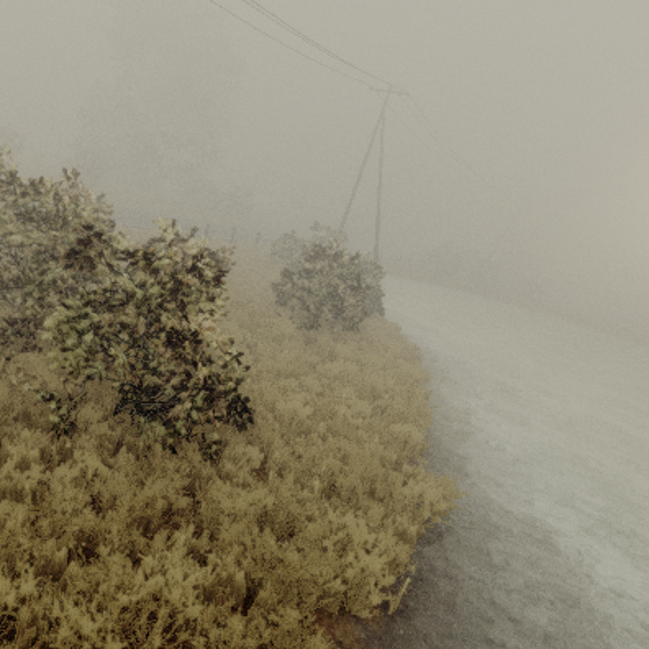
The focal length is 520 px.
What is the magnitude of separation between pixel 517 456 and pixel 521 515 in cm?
292

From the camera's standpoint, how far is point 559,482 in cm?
1195

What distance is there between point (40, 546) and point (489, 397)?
1406cm

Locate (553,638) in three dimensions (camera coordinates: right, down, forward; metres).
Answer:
(2.60, 3.59, 6.97)

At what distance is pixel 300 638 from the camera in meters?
5.47

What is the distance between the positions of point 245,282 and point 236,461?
13000 mm

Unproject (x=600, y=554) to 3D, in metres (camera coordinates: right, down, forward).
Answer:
(4.35, 3.60, 9.48)

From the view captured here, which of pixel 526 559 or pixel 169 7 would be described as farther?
pixel 169 7

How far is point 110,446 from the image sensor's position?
7.01 m

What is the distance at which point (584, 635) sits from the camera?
23.8 feet

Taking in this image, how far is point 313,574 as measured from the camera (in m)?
5.48

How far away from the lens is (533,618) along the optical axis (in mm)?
7181

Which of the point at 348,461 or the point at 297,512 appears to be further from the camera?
the point at 348,461

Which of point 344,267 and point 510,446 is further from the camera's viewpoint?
point 344,267

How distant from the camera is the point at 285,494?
6590 millimetres

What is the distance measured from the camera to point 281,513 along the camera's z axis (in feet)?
21.1

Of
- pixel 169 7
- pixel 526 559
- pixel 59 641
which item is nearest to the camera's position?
pixel 59 641

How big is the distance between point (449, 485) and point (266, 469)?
2.80 metres

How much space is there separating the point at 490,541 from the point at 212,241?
22.2m

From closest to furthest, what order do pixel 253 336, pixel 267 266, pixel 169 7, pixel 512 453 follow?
pixel 512 453 < pixel 253 336 < pixel 267 266 < pixel 169 7

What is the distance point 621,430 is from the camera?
1851 cm

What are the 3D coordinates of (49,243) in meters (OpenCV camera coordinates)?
(-4.85, -1.43, 8.68)
